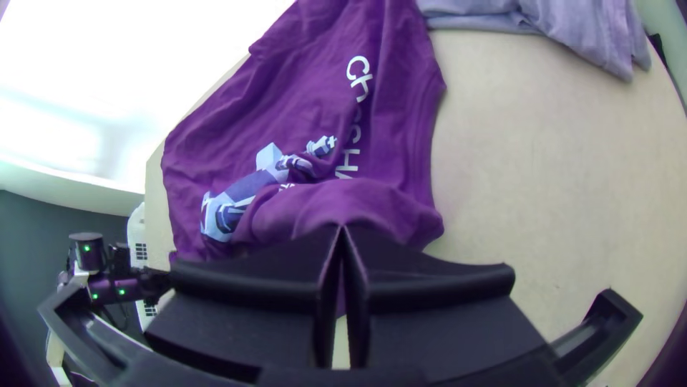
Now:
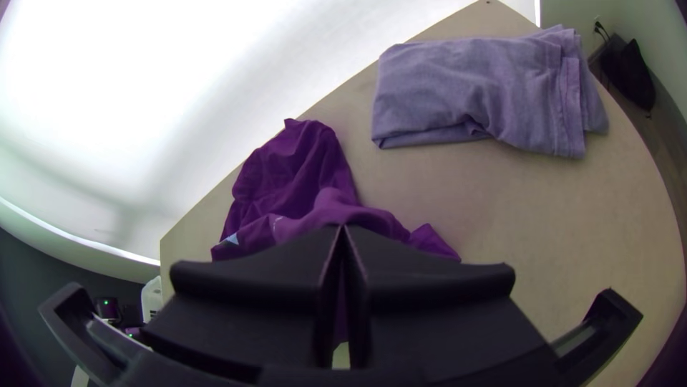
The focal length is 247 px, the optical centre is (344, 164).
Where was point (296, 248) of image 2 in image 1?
on the gripper
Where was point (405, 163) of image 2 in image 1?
[441, 45]
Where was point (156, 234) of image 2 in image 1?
[142, 155]
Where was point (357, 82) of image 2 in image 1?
out of view
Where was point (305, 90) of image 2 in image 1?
out of view
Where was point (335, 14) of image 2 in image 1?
out of view
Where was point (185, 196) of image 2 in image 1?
[174, 106]
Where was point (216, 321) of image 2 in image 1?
on the gripper
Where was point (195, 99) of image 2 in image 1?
out of view
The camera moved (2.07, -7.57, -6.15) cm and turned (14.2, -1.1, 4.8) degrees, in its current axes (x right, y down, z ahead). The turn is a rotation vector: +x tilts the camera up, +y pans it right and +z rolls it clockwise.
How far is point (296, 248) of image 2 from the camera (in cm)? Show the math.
Same point in image 1: it moves with the camera, so can't triangulate
Depth by eye: about 6.7 cm
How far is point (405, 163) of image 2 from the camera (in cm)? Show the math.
Same point in image 1: (441, 45)
Lens distortion: too large to triangulate
Depth by eye: about 31.4 cm
